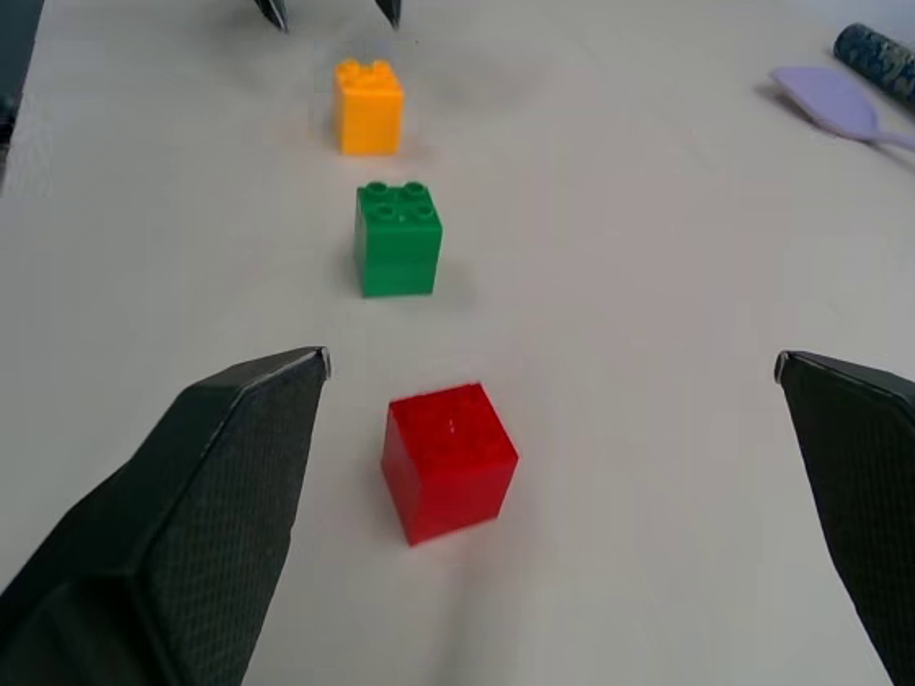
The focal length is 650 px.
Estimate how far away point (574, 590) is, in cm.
19.4
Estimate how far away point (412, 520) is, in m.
0.19
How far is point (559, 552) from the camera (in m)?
0.20
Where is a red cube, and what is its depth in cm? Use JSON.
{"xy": [446, 459], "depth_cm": 17.7}
